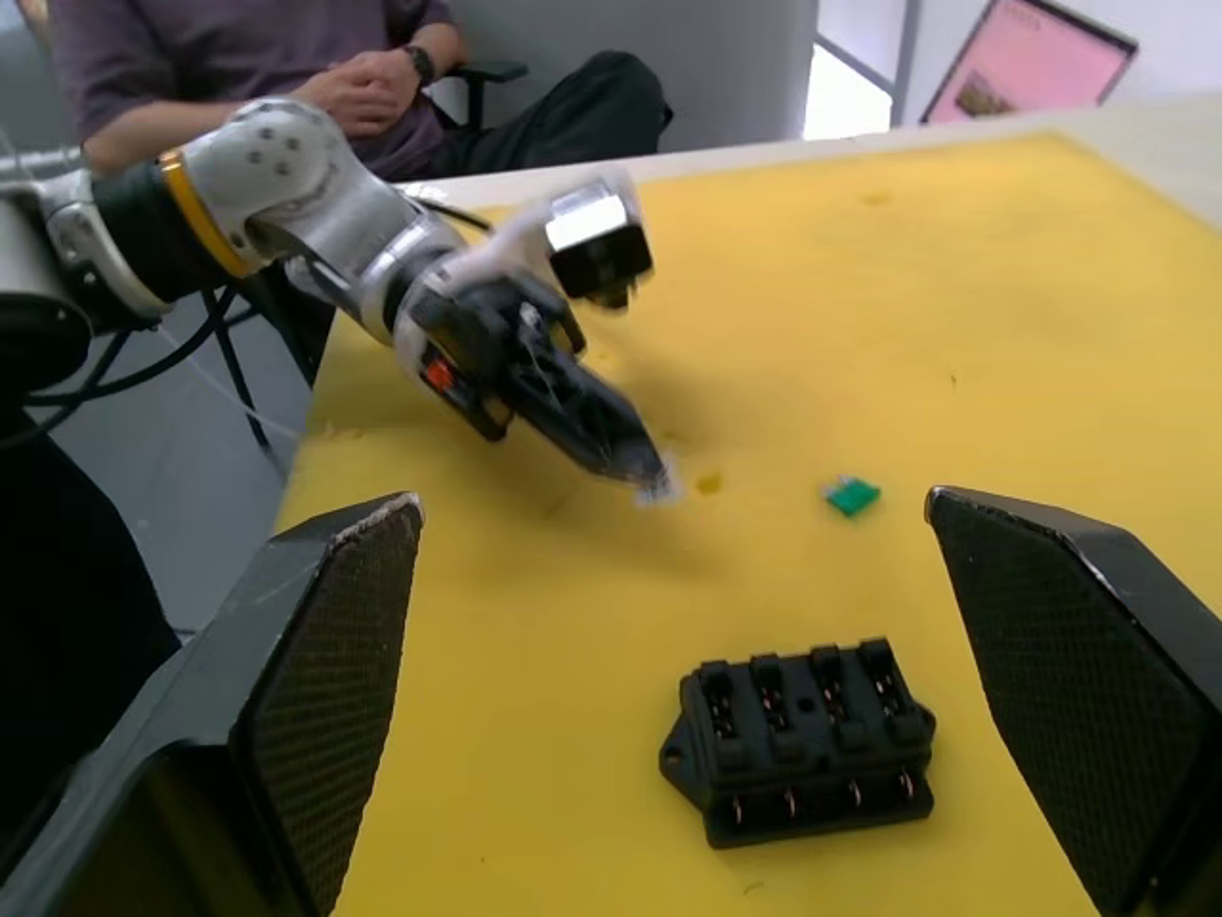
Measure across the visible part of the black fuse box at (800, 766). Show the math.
Real size ≈ 4.7 cm
Opposite edges: (785, 657), (810, 833)
Apparent size = √((810 - 785)² + (833 - 657)²) = 178 px
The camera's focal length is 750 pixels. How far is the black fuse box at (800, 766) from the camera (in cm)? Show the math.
Depth = focal length × real size / apparent size = 750 × 4.7 / 178 = 19.8 cm
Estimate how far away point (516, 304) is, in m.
0.282
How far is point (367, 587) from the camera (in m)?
0.081
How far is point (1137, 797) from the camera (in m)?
0.064
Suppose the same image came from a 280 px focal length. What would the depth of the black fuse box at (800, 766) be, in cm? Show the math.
Depth = focal length × real size / apparent size = 280 × 4.7 / 178 = 7.4 cm
